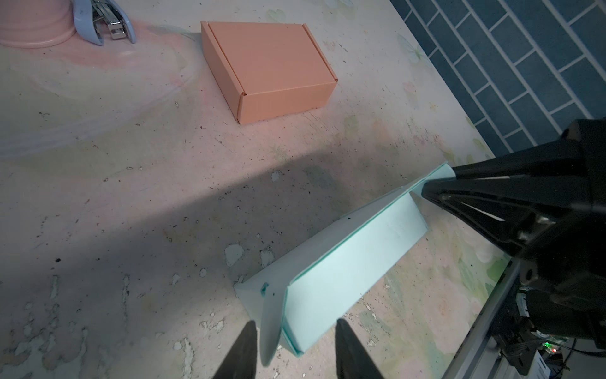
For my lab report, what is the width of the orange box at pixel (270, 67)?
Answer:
15.7 centimeters
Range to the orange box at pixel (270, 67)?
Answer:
26.3 centimeters
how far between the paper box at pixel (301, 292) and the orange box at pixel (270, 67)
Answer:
25.2 centimeters
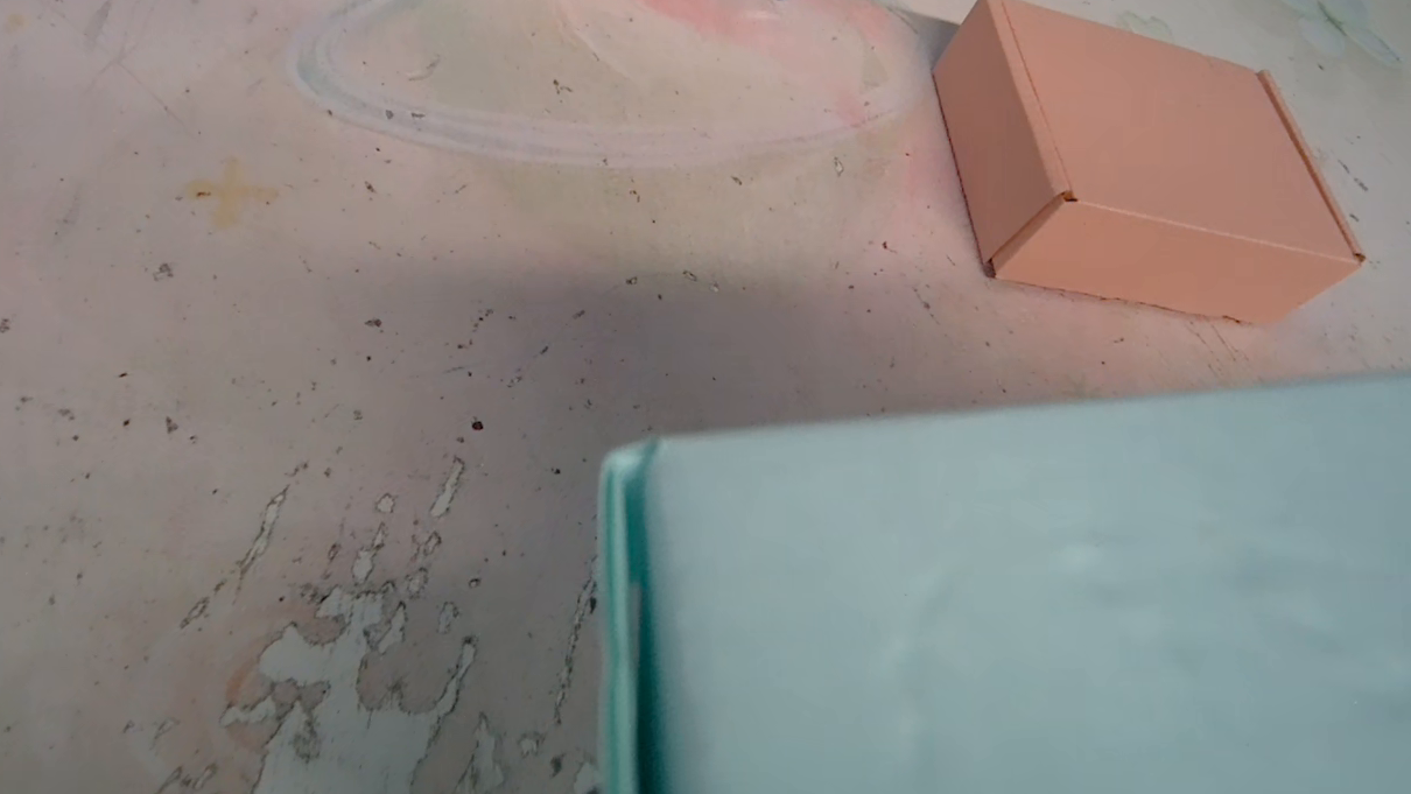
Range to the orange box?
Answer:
29.0 centimeters
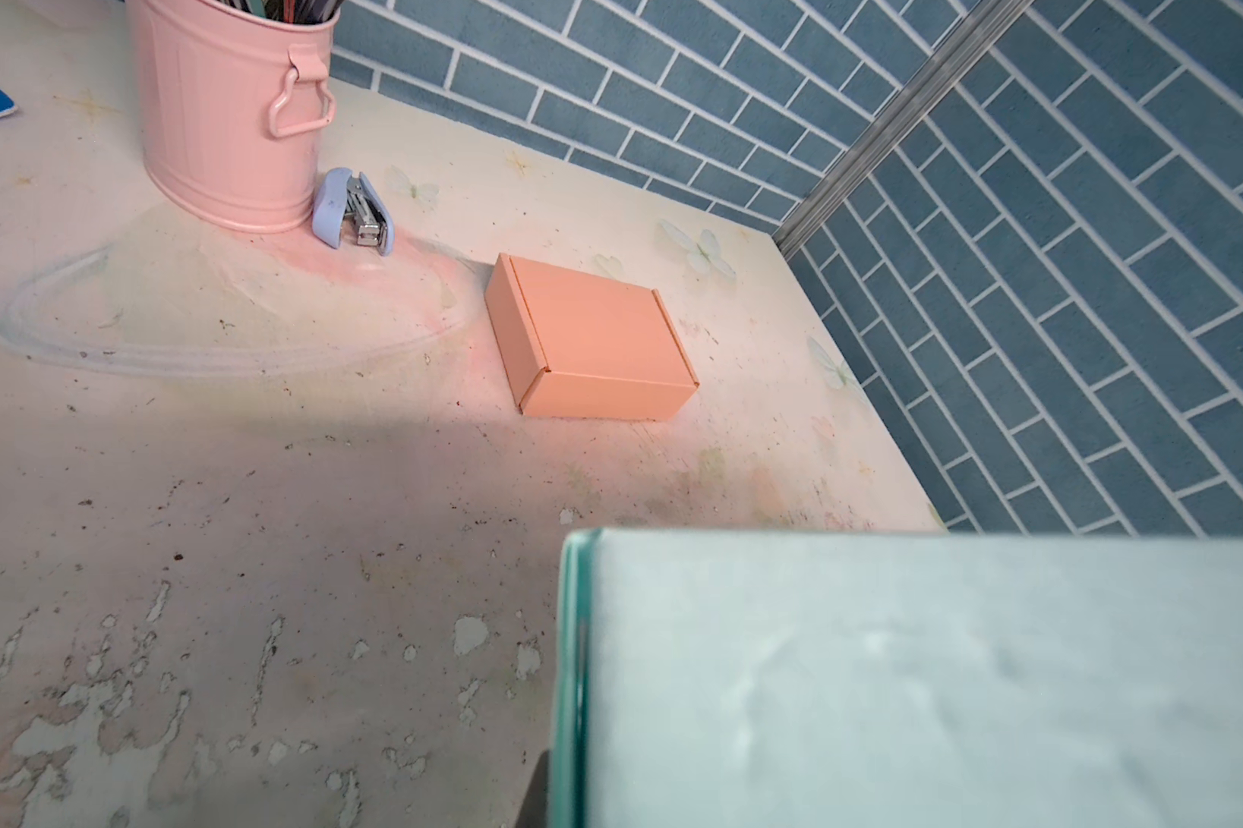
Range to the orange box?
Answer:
37.1 centimeters
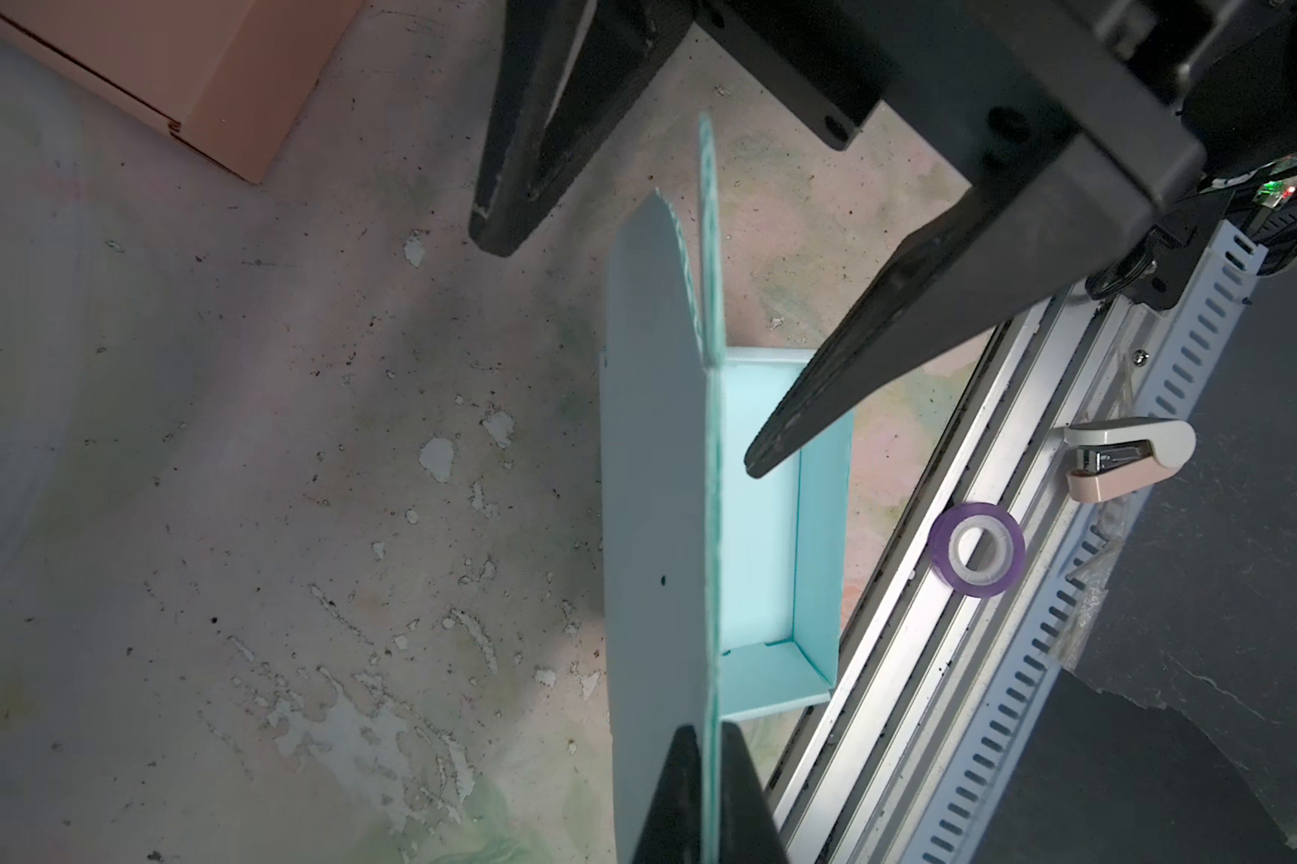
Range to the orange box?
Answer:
21.1 centimeters
